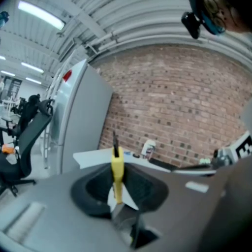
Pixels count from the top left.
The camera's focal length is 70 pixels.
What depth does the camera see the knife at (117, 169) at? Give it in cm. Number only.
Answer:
8.8
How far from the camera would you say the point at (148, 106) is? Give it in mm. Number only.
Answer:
811
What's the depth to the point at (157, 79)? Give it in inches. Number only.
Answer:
31.4
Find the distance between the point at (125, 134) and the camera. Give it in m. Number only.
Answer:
0.879
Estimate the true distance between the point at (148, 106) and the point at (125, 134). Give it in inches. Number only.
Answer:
16.3
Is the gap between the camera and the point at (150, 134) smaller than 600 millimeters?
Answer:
no
